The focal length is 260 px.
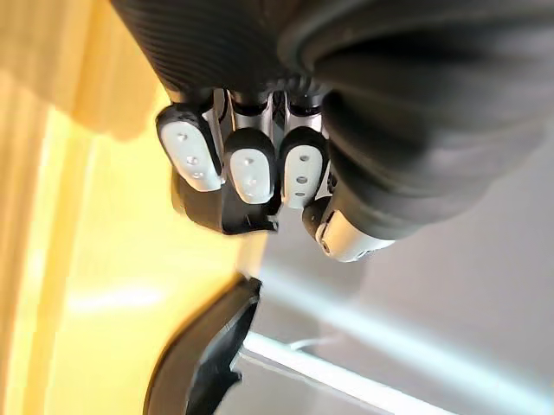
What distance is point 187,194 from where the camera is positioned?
21.2 cm

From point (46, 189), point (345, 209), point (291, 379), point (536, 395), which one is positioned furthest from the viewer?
point (291, 379)

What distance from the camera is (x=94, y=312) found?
173 millimetres

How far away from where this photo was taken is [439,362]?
753 millimetres

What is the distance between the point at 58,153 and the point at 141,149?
5.1 cm

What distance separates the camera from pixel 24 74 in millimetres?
103

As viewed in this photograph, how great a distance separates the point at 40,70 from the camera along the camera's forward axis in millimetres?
108

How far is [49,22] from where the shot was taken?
0.345 ft

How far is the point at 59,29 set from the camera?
110 millimetres

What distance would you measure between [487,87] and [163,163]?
19.8cm

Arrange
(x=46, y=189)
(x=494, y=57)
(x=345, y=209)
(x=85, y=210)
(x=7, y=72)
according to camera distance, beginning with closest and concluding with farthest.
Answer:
(x=494, y=57)
(x=345, y=209)
(x=7, y=72)
(x=46, y=189)
(x=85, y=210)

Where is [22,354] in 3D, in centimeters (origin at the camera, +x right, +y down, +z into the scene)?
(-13.5, 7.1, 13.3)

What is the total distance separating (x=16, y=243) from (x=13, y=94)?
0.214 feet

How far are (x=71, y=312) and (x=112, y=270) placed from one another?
0.032 metres

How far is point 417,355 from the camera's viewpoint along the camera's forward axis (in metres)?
0.769

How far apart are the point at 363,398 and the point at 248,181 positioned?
3.233ft

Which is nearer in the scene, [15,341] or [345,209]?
[345,209]

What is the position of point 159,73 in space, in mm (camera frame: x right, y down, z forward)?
(-35, -40, 73)

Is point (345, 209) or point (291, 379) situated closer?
point (345, 209)

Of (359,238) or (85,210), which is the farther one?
(85,210)

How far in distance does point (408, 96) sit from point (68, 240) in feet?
0.565

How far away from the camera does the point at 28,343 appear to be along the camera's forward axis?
135 mm

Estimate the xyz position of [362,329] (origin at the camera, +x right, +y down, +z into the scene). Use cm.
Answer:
(24.1, 35.0, 81.5)
